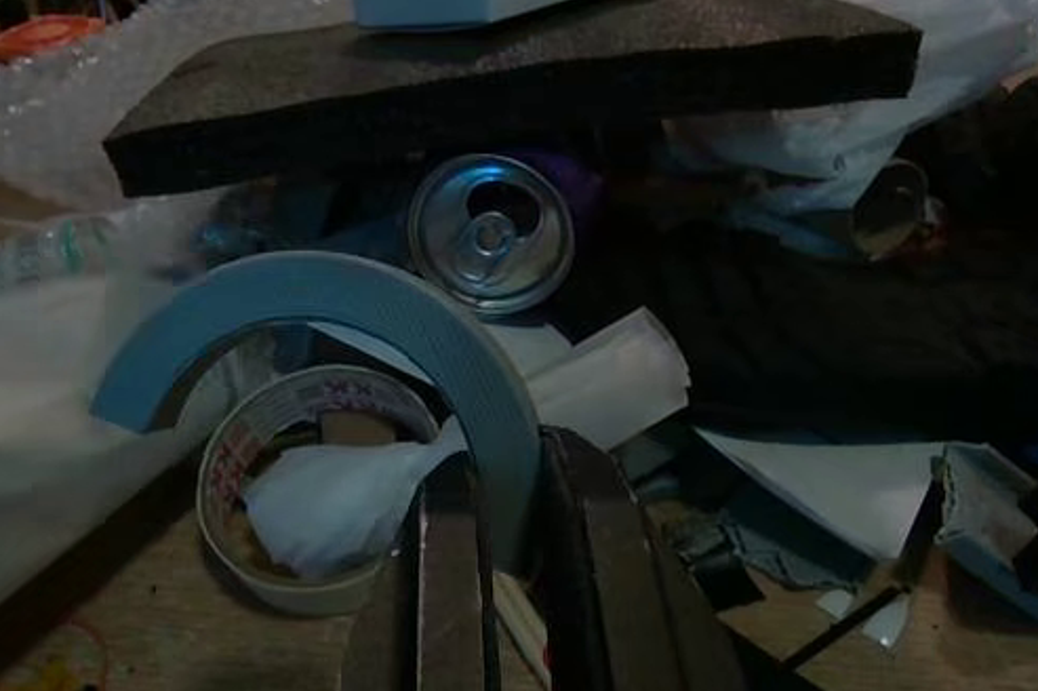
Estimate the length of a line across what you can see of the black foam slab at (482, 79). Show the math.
Real size ≈ 21.8 cm
Endpoints: (114, 128), (907, 23)
Size in the image = √((907 - 114)² + (128 - 23)²) = 800 px
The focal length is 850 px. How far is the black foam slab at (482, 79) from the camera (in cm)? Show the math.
Distance from the camera = focal length · real size / size in the image = 850 · 21.8 / 800 = 23.2 cm
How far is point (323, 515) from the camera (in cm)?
23.7
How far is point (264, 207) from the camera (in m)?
0.31
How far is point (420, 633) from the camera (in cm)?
7.3
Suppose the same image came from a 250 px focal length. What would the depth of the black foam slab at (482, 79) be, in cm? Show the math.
Distance from the camera = focal length · real size / size in the image = 250 · 21.8 / 800 = 6.8 cm
